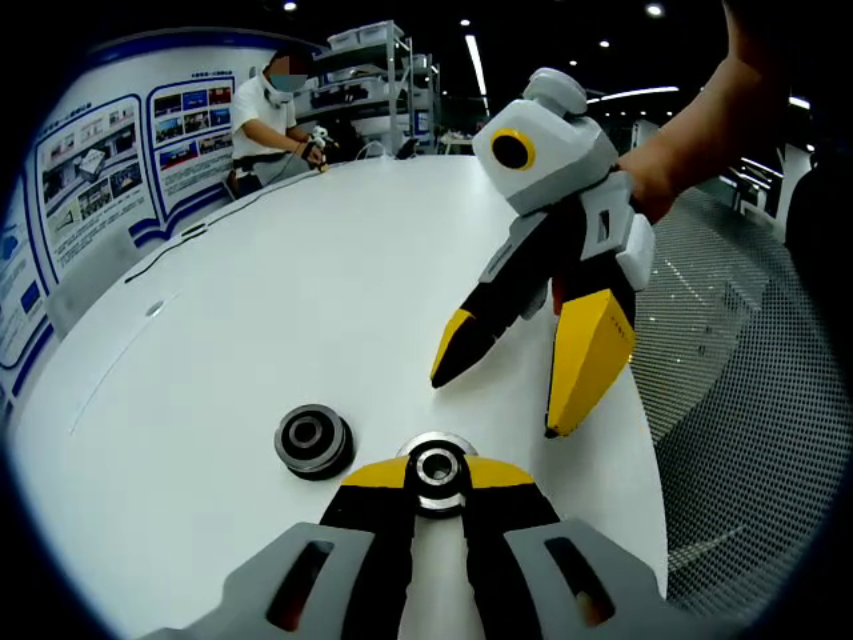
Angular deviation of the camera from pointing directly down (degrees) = 52
